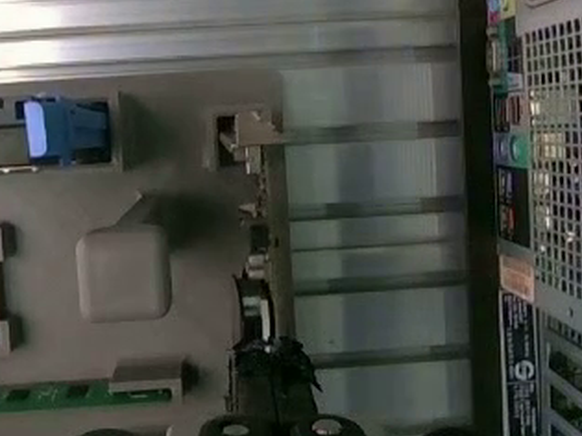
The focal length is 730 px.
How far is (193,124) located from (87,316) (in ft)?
0.509

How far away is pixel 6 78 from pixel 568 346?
11.87 inches

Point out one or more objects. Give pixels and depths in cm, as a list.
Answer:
- gpu (254, 255): 31.0 cm
- holder (200, 311): 37.9 cm
- green memory stick (47, 398): 35.6 cm

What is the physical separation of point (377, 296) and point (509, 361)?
73 mm

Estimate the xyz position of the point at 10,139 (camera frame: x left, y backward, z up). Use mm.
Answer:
(85, -213, 24)

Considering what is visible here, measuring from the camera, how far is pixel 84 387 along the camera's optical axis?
14.47 inches

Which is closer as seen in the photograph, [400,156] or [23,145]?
[23,145]

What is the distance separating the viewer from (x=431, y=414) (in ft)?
1.323

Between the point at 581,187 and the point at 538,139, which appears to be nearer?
the point at 581,187

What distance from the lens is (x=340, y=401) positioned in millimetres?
397

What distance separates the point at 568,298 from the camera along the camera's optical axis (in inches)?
12.27

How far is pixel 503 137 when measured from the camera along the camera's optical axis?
1.186 feet

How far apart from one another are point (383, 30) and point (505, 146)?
0.280 ft

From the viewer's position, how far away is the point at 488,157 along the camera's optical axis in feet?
1.228

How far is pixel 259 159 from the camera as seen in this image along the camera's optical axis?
0.968ft

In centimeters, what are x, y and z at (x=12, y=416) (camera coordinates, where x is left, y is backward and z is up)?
(14.3, -37.1, -10.1)

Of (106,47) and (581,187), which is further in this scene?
(106,47)

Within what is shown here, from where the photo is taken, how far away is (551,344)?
0.372m
